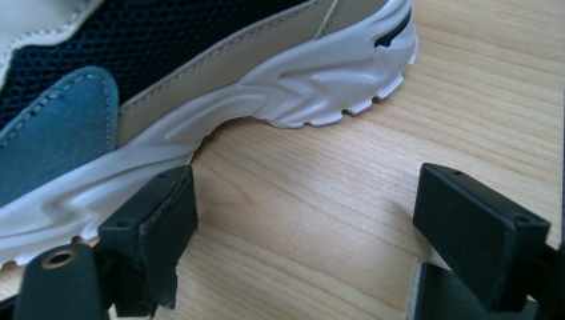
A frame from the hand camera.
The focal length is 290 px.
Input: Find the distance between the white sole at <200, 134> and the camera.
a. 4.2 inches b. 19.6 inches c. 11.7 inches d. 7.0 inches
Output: a
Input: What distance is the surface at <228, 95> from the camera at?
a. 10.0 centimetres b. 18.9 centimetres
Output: a
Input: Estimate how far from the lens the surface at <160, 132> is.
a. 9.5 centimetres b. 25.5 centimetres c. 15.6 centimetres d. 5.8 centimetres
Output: a
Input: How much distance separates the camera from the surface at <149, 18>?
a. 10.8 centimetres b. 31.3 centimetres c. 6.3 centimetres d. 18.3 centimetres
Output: c
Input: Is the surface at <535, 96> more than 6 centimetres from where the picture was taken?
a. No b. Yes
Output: b
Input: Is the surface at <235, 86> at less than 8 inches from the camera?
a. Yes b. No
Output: a
